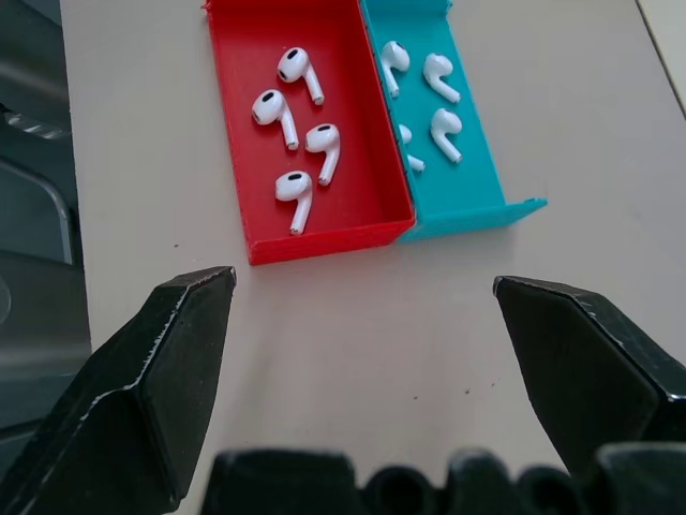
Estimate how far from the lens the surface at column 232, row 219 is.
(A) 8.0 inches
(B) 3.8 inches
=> (A)
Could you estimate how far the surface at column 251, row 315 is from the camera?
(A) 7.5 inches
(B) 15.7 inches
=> (A)
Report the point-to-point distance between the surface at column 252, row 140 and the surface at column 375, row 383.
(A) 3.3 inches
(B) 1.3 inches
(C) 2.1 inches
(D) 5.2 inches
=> (D)
